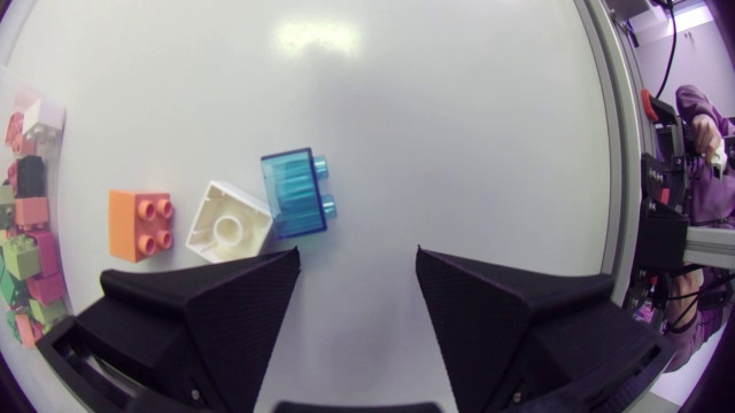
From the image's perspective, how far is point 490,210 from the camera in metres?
0.136

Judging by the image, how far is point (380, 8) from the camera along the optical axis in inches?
5.03

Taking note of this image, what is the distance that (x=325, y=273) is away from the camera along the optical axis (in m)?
0.123

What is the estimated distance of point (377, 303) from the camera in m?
0.127

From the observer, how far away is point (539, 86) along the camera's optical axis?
144 millimetres

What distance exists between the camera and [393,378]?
0.129 m

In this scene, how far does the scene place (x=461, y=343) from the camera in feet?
0.199

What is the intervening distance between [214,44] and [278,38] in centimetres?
3.8

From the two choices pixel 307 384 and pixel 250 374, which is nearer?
pixel 250 374

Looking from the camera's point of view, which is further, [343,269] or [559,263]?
[559,263]

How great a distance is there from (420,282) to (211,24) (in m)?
0.178

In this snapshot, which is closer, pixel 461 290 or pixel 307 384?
pixel 461 290

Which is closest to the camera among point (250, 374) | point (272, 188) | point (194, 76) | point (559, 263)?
point (250, 374)

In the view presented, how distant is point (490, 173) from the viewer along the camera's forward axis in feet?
0.448

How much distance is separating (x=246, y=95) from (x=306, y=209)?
0.070 m

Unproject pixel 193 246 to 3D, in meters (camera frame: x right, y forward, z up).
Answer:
(-0.072, 0.096, -0.026)

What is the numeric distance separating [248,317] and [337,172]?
0.255 feet

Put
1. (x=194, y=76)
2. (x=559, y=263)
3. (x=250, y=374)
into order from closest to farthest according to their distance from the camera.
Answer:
(x=250, y=374), (x=194, y=76), (x=559, y=263)

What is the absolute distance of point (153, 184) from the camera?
0.361ft

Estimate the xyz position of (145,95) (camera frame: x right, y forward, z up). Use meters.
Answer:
(-0.124, 0.108, 0.054)

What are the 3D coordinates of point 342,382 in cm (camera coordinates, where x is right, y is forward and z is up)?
(-0.8, 12.4, -11.8)

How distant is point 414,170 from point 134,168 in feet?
0.514

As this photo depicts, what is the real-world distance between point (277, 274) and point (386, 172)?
7.1 cm
